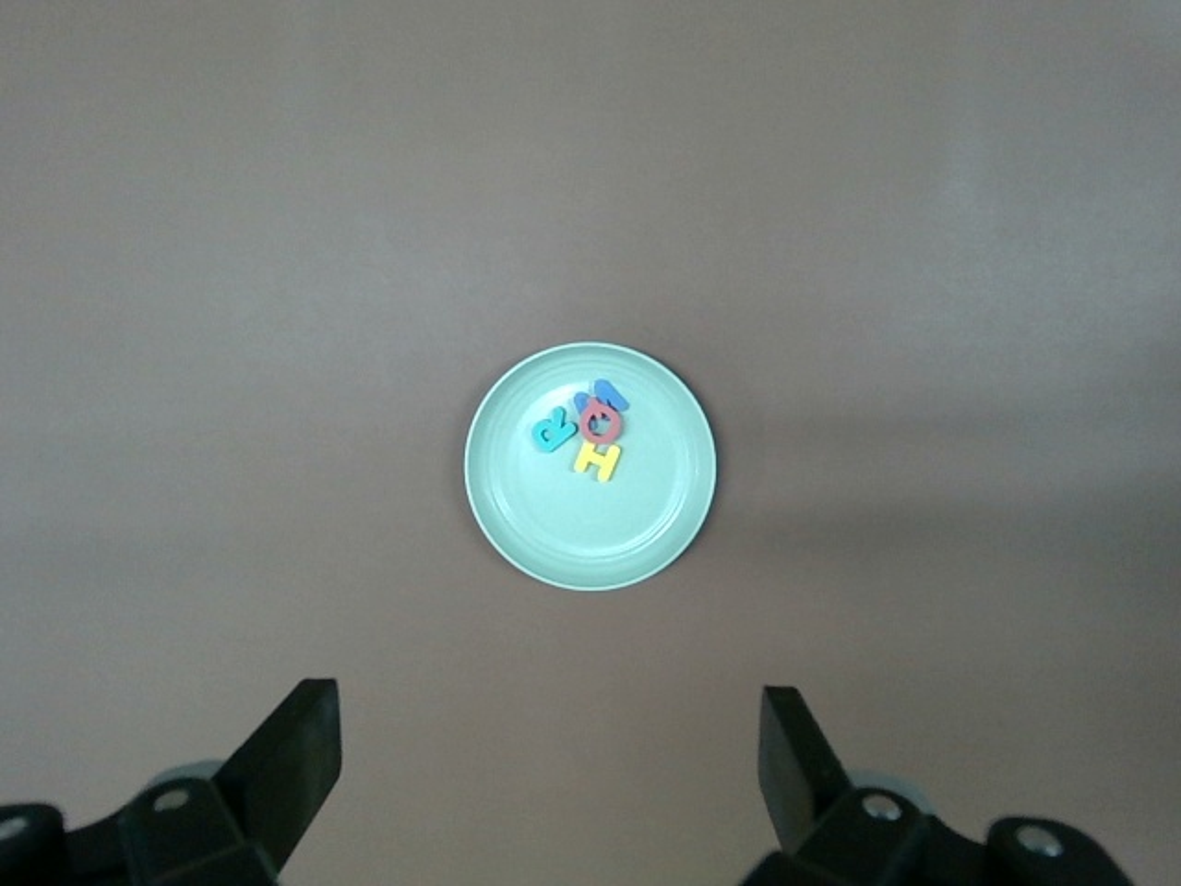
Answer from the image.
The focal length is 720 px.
- Grasp planning: width of the mint plate @ (648,517)? I need it in cm. A rough figure will do. Return JSON.
- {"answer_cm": 20}
- I'd like the distance from the camera to the mint plate @ (648,517). I need it in cm. A rough figure will do. Return JSON.
- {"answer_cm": 59}
